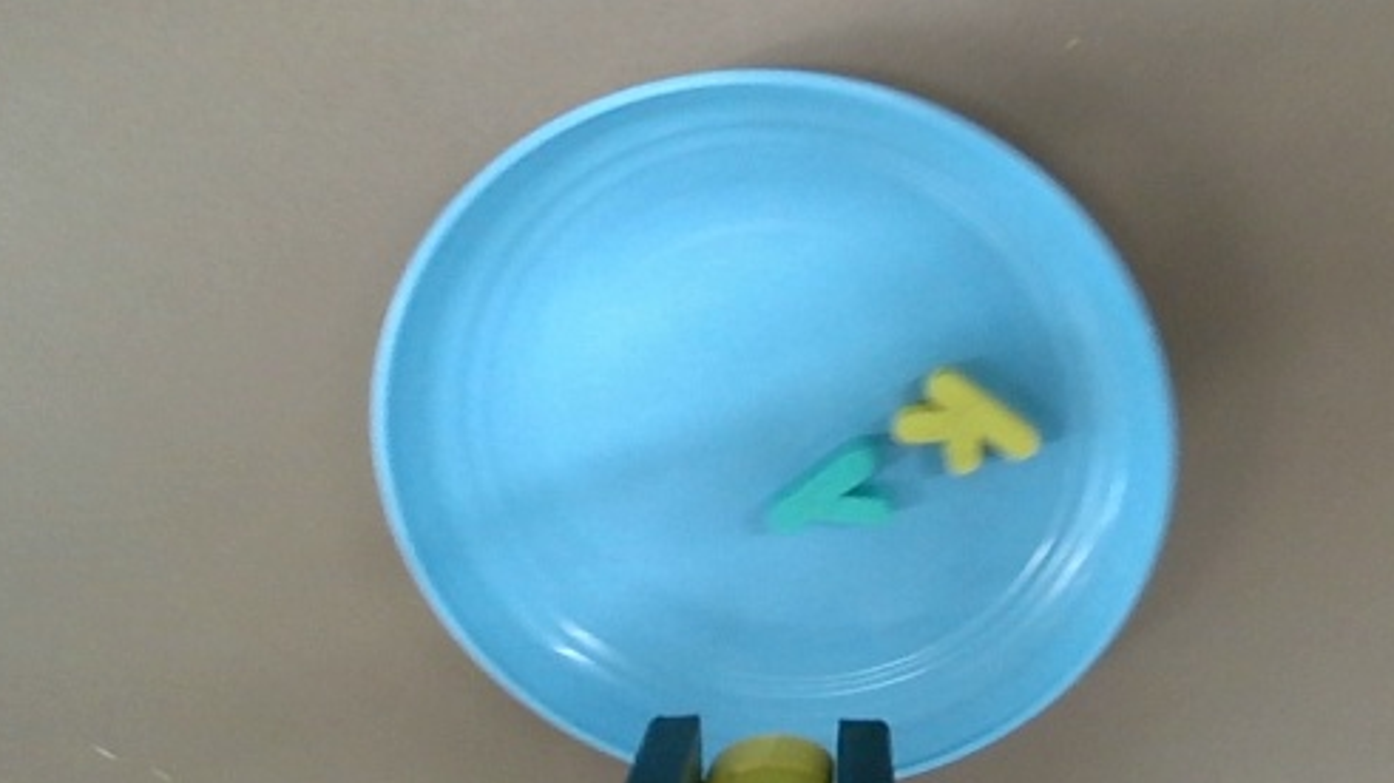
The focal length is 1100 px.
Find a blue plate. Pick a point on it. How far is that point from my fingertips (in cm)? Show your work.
Where the fingertips would meet: at (765, 782), depth ≈ 16.4 cm
Blue plate: at (702, 282), depth ≈ 27.7 cm
Ahead = object depth - fingertip depth = 27.7 - 16.4 = 11.3 cm
Right of the fingertips ≈ -2.3 cm
Down from the fingertips ≈ -8.4 cm
Total distance = sqrt(ahead^2 + right^2 + down^2) = sqrt(11.3^2 + (-2.3)^2 + (-8.4)^2) = 14.3 cm
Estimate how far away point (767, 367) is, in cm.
28.4
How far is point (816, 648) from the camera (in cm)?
31.1
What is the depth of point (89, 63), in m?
0.269
